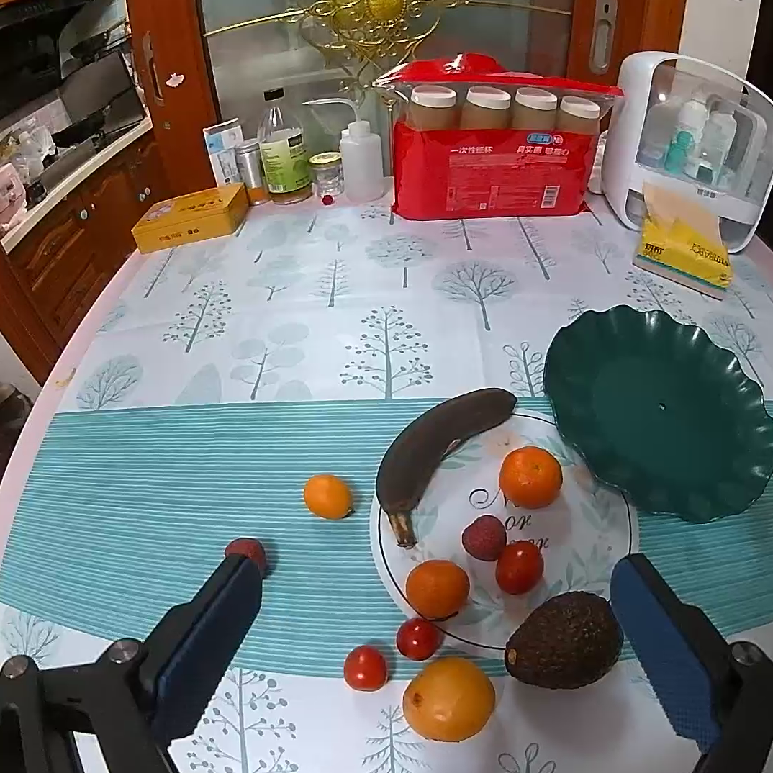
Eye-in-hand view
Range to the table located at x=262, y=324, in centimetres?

That's 44.6 centimetres.

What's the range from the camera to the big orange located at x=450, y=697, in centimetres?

The depth is 20.9 centimetres.

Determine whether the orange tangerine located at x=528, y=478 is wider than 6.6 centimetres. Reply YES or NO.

NO

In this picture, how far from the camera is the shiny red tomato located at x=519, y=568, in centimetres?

I'd estimate 27.3 centimetres.

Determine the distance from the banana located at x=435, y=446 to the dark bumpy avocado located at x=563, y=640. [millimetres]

It comes to 168 millimetres.

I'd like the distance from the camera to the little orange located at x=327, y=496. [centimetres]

30.4 centimetres from the camera.

